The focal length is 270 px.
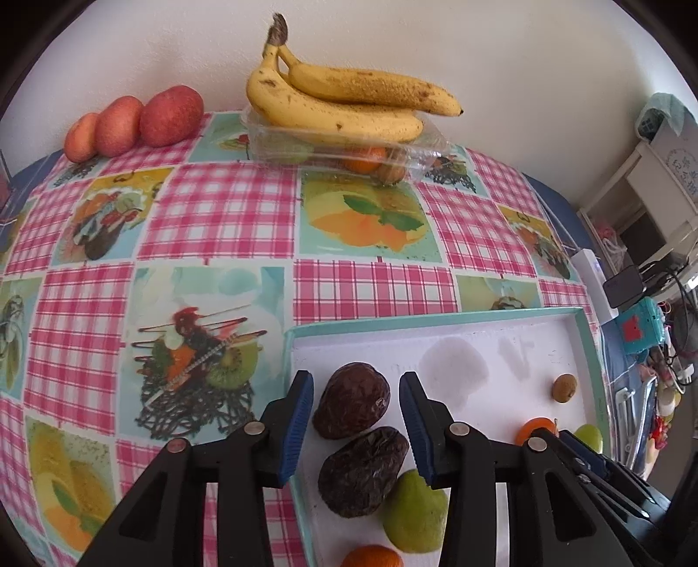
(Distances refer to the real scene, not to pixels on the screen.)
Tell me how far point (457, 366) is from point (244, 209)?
0.636ft

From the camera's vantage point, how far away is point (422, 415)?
0.269ft

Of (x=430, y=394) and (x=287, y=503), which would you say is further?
(x=430, y=394)

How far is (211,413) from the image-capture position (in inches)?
5.00

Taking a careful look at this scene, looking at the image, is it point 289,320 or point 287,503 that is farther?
point 289,320

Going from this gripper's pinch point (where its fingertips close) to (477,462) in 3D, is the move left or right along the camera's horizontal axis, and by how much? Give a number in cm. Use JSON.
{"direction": "right", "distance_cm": 3.4}

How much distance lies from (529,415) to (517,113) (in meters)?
0.421

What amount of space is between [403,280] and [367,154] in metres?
0.106

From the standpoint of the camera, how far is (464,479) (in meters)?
0.053

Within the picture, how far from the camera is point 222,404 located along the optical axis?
0.131 meters

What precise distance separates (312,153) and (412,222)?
102 millimetres

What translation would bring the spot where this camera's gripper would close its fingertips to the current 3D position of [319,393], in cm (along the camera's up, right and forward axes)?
(-1.4, -1.9, 1.4)

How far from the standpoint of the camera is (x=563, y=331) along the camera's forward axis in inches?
8.64

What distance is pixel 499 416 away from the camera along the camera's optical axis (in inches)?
6.46

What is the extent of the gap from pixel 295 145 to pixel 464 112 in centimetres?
28.4

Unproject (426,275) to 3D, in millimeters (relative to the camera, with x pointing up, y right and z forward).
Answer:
(23, 54, 194)

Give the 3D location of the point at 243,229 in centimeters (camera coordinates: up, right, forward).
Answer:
(5.5, -7.8, 17.4)

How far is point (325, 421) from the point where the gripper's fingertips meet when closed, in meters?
0.027

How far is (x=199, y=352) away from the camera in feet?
0.456

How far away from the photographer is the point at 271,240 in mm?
176

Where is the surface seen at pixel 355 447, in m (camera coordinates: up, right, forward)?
(-0.068, 0.001, 0.117)

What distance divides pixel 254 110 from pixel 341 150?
3.26 inches

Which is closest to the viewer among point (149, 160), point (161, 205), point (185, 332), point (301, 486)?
point (301, 486)

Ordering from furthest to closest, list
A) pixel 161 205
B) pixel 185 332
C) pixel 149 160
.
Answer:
pixel 149 160 → pixel 161 205 → pixel 185 332

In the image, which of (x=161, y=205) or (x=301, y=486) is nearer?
(x=301, y=486)

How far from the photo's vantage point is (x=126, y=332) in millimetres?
127

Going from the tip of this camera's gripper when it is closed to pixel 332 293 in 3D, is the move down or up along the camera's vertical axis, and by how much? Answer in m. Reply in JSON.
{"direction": "up", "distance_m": 0.044}
